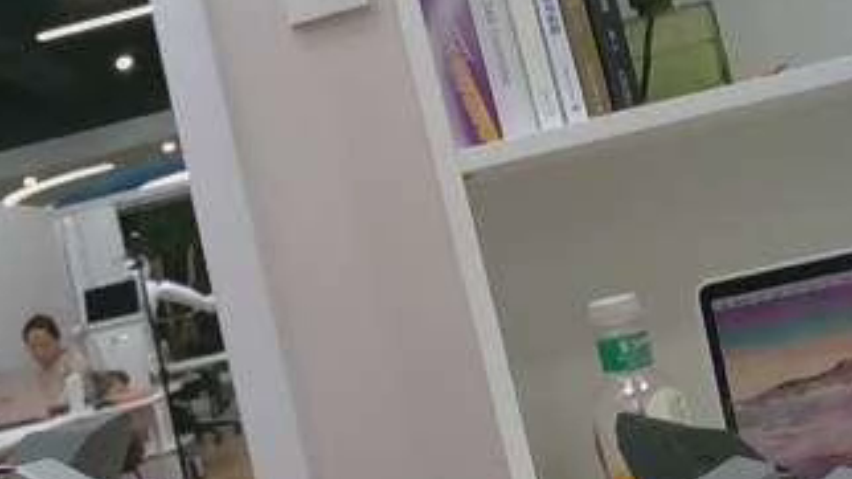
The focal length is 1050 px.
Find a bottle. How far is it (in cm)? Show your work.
Pixel: (631, 390)
Edge pixels: (596, 407), (683, 402)
Size in the image = √((683 − 596)² + (407 − 402)²) = 87 px
Real size ≈ 6.6 cm
Distance from the camera = focal length × real size / size in the image = 1050 × 6.6 / 87 = 79.7 cm
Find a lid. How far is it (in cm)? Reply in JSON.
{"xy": [620, 310], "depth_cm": 81.7}
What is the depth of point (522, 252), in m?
1.044
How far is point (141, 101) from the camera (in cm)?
679.6
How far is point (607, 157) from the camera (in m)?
1.037
